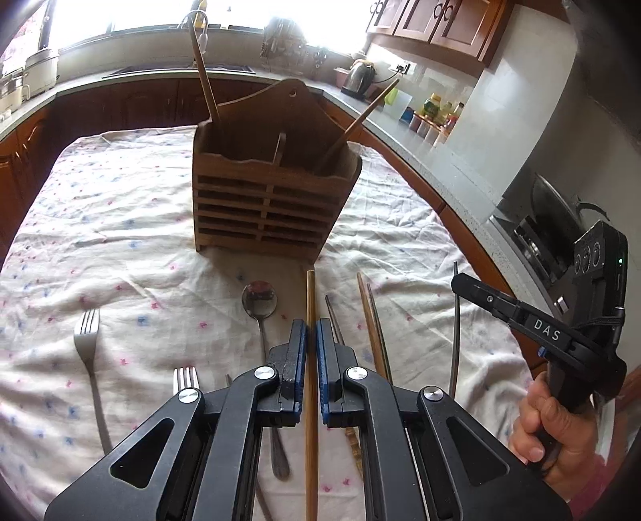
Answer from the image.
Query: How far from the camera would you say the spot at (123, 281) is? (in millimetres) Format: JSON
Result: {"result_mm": 198}
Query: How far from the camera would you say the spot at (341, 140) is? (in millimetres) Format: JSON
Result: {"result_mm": 232}
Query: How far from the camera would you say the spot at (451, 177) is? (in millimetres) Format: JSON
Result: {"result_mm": 623}
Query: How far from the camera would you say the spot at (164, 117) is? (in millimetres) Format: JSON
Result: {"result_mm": 887}
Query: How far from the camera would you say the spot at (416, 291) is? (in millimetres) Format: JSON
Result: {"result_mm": 319}
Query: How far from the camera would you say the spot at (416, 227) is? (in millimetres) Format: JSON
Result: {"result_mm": 433}
